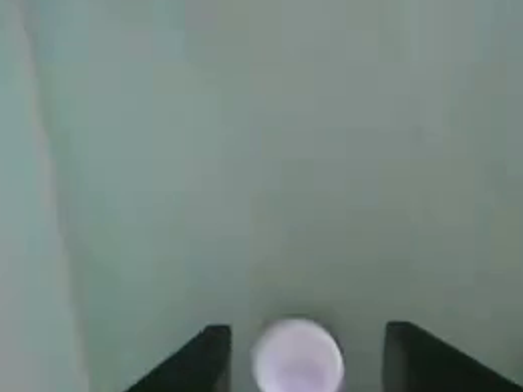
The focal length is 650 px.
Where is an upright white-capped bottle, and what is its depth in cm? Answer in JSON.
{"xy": [300, 364], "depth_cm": 13.7}
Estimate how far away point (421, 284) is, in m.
0.163
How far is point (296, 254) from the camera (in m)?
0.165
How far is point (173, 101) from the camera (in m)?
0.169
